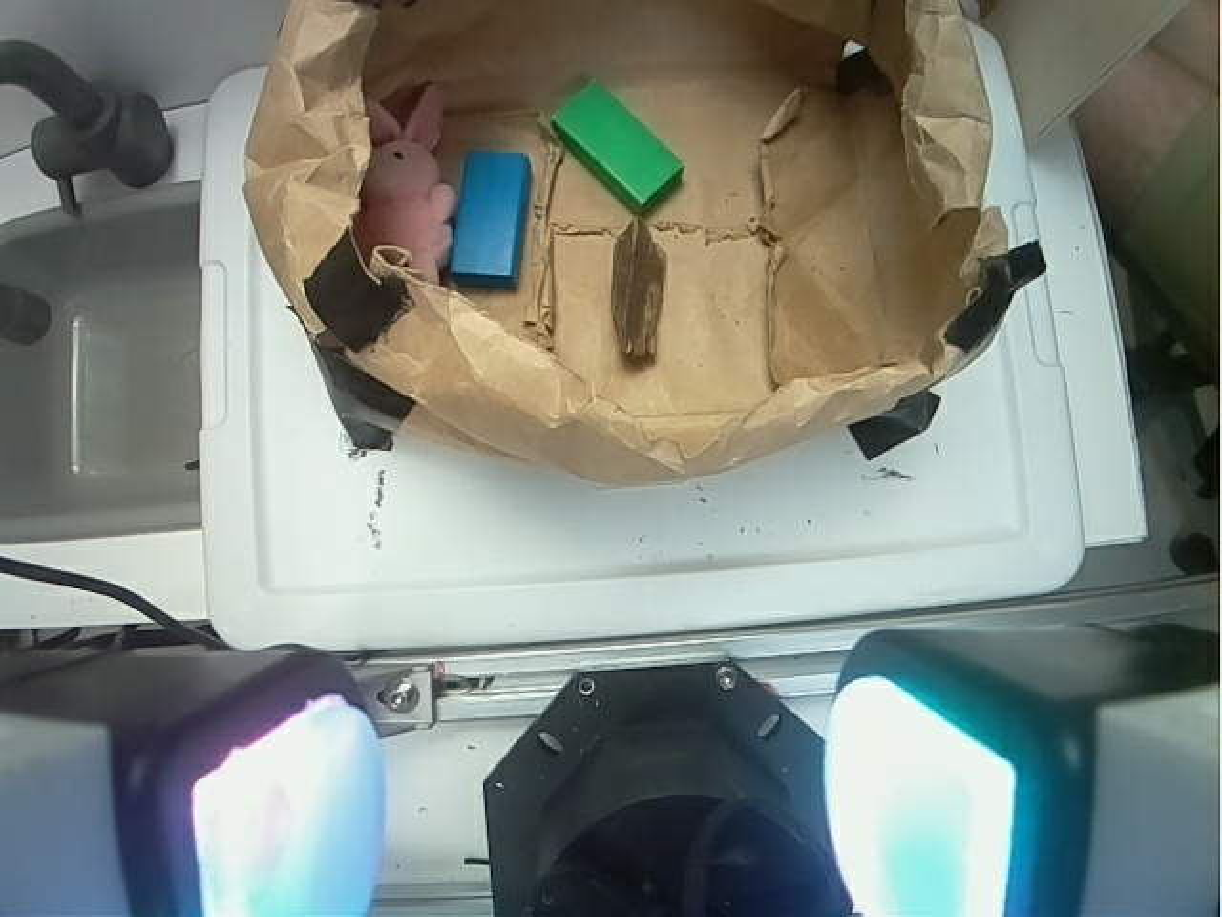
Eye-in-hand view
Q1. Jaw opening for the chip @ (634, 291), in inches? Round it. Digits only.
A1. 1

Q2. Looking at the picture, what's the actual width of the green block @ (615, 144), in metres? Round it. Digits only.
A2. 0.03

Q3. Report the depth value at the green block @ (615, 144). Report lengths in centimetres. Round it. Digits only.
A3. 29

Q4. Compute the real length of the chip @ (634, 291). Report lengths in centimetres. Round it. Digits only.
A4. 7

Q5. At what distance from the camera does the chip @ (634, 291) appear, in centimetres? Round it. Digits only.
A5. 29

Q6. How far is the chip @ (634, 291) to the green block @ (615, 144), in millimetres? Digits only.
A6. 72

